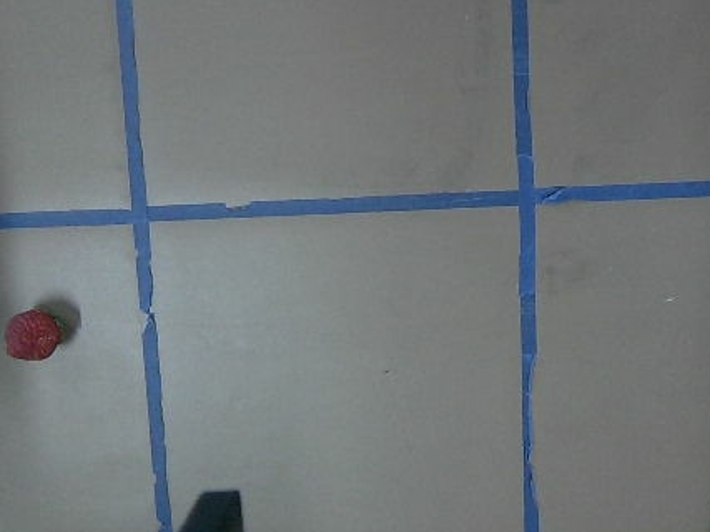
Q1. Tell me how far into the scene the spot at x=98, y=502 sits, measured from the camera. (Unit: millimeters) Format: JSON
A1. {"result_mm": 528}

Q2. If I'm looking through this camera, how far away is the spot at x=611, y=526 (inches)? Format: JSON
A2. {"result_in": 19.8}

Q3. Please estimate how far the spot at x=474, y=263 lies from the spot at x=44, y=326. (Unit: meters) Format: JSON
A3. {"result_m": 0.267}

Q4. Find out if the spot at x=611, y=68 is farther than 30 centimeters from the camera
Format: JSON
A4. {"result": true}

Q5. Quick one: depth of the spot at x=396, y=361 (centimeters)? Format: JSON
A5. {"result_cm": 49.8}

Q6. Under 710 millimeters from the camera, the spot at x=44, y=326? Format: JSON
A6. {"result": true}

